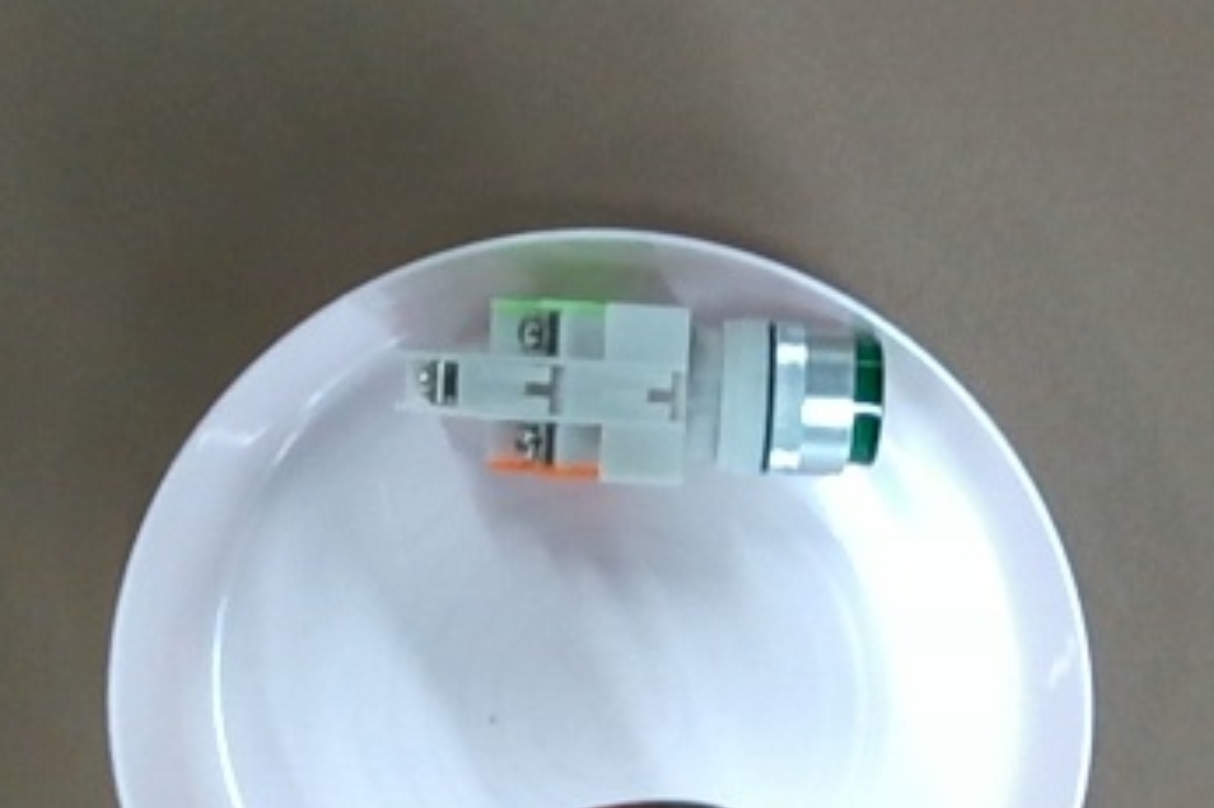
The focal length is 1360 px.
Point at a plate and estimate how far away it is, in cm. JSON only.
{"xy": [397, 655], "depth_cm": 26.7}
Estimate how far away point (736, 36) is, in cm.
25.0
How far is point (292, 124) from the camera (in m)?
0.251
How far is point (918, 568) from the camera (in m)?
0.263
